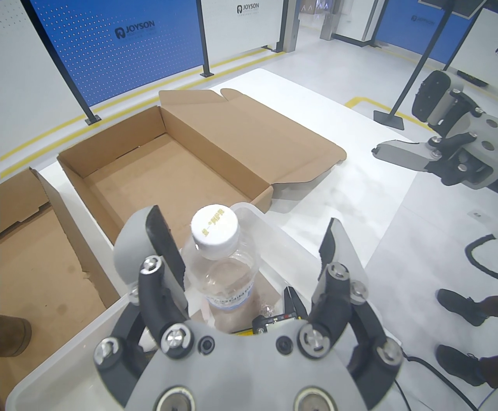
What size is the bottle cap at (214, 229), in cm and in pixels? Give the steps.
Real size ≈ 3.6 cm
Endpoints: (209, 205), (222, 259)
Size in pixels = sqrt((222 - 209)^2 + (259 - 205)^2) = 56 px
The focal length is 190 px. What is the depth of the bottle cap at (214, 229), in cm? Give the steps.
Distance from the camera = focal length * real size / size in pixels = 190 * 3.6 / 56 = 12.2 cm
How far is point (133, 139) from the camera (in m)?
0.391
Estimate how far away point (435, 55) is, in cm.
265.7
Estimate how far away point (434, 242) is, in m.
1.102
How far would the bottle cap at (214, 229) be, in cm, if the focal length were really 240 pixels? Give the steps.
Distance from the camera = focal length * real size / size in pixels = 240 * 3.6 / 56 = 15.4 cm
